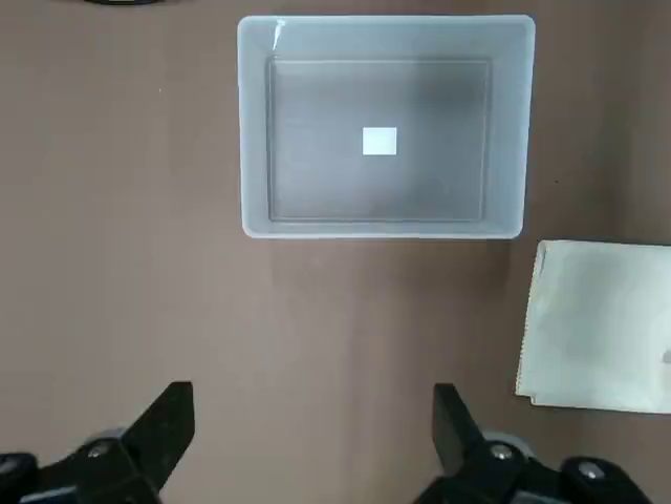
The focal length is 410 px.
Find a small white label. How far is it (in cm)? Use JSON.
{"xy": [380, 141], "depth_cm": 55.5}
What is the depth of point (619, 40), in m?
0.529
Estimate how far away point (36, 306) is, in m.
0.592
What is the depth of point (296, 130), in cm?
55.4
